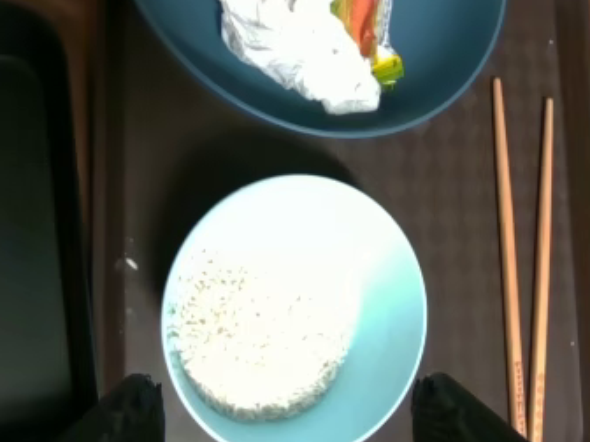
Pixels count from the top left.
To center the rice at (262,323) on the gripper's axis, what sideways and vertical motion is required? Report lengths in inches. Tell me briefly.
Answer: Move 0.4 inches left and 3.7 inches down.
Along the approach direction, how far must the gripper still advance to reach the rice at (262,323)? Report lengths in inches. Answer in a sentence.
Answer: The remaining forward travel before the fingers are even with the rice at (262,323) is 5.6 inches.
